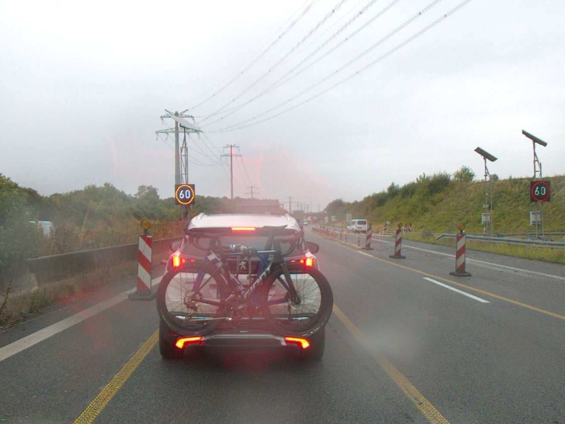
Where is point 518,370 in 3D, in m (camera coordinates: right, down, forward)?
(2.46, 1.58, 7.35)

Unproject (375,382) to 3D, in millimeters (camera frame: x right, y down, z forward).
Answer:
(875, 1534, 6615)

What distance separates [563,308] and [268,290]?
8088 mm

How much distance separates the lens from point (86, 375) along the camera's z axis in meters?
6.85

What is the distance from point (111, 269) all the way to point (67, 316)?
554 centimetres

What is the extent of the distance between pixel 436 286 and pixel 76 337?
395 inches

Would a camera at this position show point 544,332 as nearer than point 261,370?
No

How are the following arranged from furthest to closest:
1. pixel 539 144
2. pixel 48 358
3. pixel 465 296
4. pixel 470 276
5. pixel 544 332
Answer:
1. pixel 539 144
2. pixel 470 276
3. pixel 465 296
4. pixel 544 332
5. pixel 48 358

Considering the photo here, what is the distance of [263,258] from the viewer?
21.7 ft

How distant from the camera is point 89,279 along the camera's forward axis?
1451 centimetres

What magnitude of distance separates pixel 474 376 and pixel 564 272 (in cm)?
1658

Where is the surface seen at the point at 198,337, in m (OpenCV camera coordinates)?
(-0.77, 1.09, 6.34)

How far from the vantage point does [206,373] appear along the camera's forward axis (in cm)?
627

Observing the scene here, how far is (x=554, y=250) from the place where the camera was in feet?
105

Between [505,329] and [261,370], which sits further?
[505,329]

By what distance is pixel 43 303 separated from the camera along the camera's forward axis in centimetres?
1182

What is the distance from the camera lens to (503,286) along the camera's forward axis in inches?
676

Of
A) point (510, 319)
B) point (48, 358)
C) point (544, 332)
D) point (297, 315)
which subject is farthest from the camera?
point (510, 319)

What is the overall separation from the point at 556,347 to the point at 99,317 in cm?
667

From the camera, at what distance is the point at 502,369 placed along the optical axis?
737 cm

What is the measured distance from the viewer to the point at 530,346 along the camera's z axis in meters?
8.73

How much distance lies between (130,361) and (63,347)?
49.5 inches

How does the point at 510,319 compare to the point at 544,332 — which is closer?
the point at 544,332
